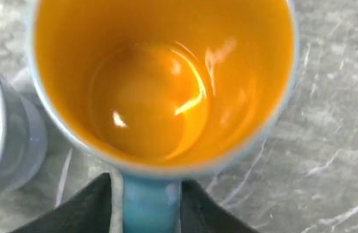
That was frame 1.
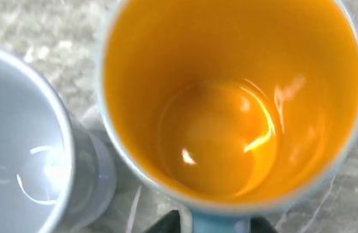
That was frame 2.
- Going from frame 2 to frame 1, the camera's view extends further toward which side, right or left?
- Right
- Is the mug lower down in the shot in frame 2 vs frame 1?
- Yes
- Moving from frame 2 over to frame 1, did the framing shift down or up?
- Down
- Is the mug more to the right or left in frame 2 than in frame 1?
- Right
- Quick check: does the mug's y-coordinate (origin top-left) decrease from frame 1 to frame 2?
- No
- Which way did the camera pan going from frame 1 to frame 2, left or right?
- Left
